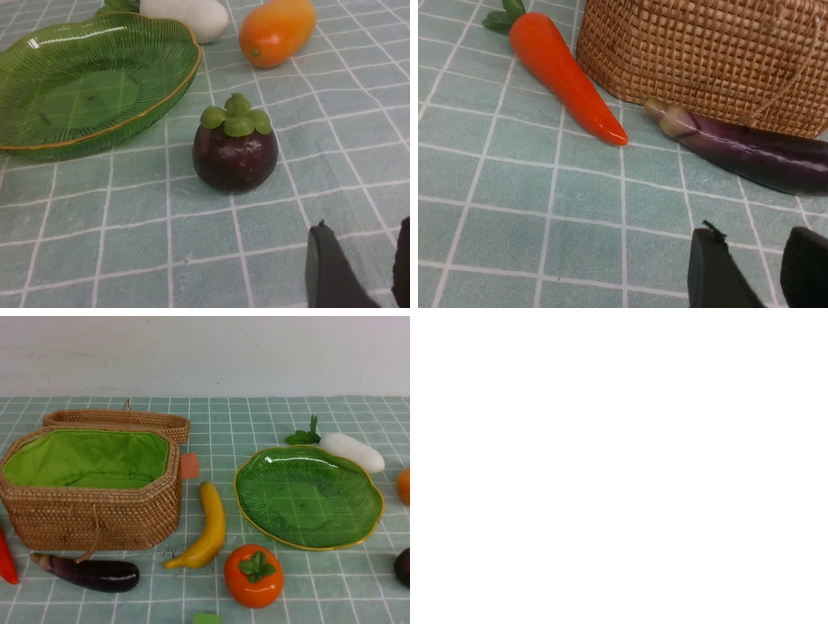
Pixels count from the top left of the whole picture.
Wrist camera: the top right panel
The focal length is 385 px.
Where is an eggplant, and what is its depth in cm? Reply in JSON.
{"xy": [754, 156], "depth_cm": 29.5}
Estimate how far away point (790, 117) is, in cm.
33.2
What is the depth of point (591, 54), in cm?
34.2
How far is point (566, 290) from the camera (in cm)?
21.6
